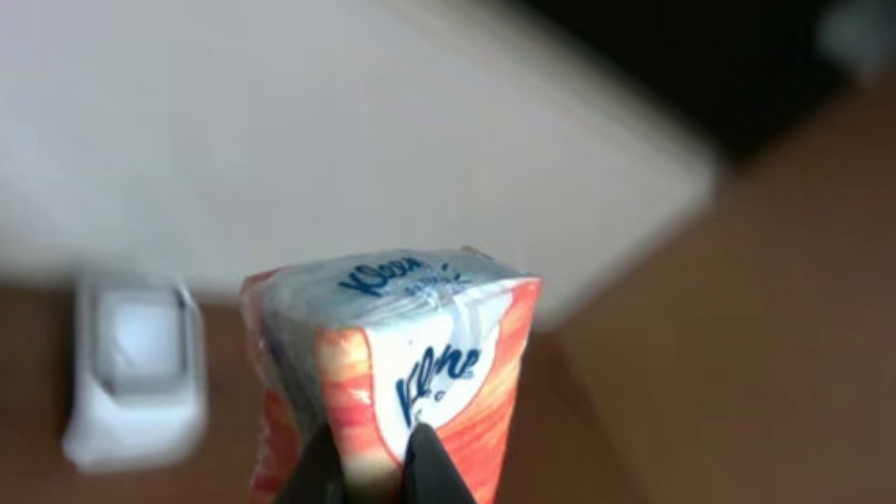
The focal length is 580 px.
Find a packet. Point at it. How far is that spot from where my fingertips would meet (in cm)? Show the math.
Where the fingertips would meet: pixel (361, 457), depth ≈ 9.5 cm
Packet: pixel (388, 331), depth ≈ 8.2 cm
Ahead = object depth − fingertip depth = 8.2 − 9.5 = -1.3 cm
Right of the fingertips ≈ 0.4 cm
Down from the fingertips ≈ -2.2 cm
Distance = √(ahead² + right² + down²) = √((-1.3)² + 0.4² + (-2.2)²) = 2.6 cm
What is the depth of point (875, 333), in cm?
67.2
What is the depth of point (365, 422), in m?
0.080
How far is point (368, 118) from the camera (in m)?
0.483
